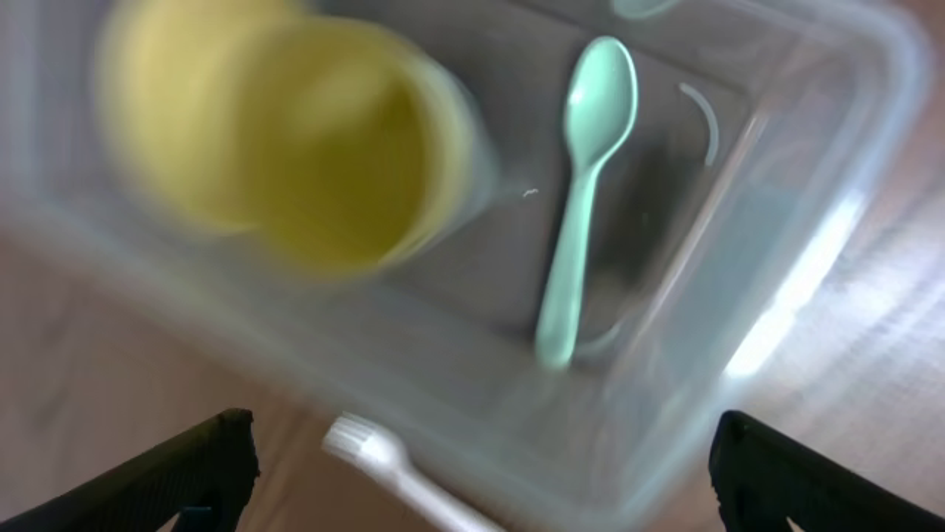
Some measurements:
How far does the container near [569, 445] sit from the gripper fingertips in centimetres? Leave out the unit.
20.3
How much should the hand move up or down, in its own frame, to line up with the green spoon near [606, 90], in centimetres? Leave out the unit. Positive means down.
-4.8
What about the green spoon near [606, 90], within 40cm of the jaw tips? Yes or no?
yes
